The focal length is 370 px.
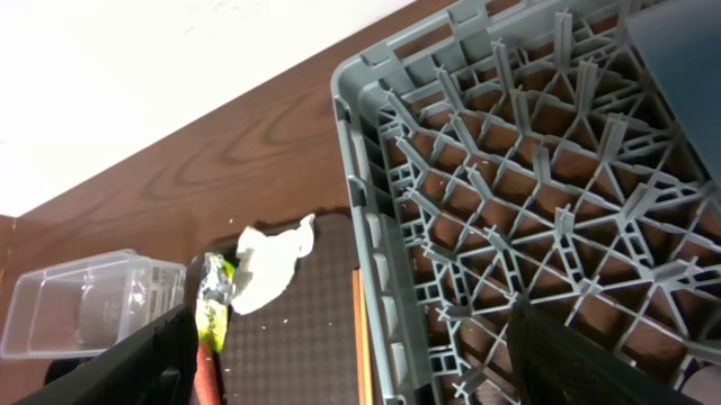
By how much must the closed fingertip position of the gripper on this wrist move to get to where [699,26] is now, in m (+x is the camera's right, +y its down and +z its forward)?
(0.154, -0.113, 0.069)

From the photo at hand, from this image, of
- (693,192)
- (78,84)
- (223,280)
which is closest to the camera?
(693,192)

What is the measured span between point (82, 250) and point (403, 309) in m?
0.71

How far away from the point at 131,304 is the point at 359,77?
0.40 meters

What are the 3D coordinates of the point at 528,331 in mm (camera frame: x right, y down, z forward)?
(38, 29, 81)

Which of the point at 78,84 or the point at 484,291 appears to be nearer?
the point at 484,291

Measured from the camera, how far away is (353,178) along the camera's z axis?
34.6 centimetres

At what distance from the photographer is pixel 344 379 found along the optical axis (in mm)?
398

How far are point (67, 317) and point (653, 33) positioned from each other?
873 millimetres

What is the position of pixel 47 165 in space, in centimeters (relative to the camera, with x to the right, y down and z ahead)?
(-62.3, -6.9, 72.9)

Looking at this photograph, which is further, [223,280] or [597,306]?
[223,280]

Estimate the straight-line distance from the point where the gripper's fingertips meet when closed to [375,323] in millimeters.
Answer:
213

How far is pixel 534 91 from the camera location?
0.36m

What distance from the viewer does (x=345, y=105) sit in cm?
38.9

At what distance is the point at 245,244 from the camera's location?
0.49 m

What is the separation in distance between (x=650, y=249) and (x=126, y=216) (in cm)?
77.8

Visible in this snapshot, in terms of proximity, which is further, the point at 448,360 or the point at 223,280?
the point at 223,280

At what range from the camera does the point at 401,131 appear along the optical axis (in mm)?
432

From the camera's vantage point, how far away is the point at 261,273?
1.552 feet

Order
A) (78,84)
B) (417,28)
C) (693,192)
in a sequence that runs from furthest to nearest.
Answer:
1. (78,84)
2. (417,28)
3. (693,192)

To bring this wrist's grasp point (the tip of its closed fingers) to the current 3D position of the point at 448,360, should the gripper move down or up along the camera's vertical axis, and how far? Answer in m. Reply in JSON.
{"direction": "down", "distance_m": 0.117}

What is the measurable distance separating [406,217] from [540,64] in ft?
0.69

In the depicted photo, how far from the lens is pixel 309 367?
42.1 centimetres

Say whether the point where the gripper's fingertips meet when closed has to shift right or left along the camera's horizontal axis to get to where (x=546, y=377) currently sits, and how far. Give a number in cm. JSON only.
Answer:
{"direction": "right", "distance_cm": 3.7}

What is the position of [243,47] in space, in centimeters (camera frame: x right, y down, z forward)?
(-16.3, -22.1, 52.6)

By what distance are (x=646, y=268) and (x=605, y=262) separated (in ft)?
0.09

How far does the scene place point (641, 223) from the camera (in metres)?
0.30
